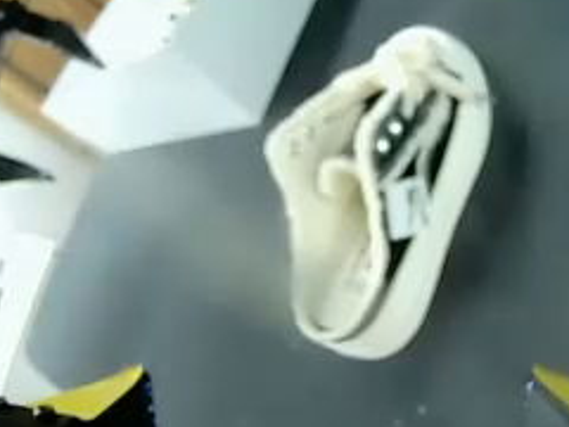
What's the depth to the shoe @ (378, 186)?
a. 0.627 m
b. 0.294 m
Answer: b
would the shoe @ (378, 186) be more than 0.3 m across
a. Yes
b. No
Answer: b
